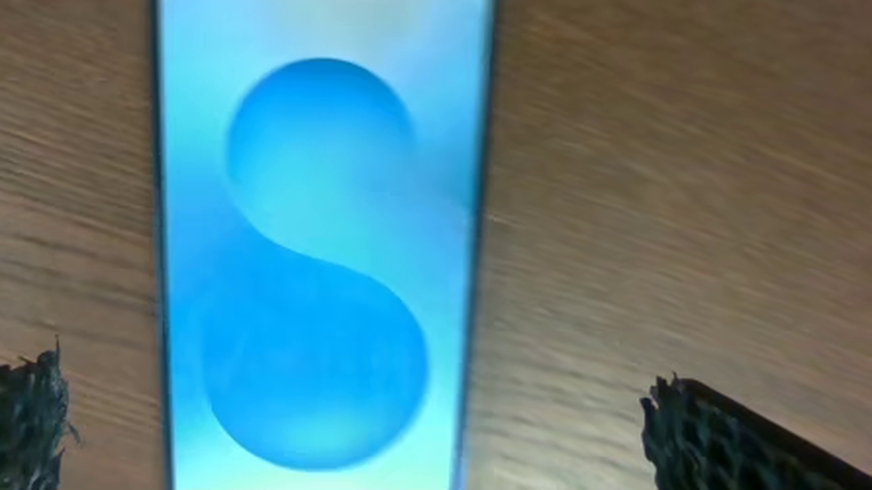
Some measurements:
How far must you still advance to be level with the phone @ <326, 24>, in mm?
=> 75
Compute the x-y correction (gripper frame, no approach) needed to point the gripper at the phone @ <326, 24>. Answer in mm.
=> left by 9, up by 41
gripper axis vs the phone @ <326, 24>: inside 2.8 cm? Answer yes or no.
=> no
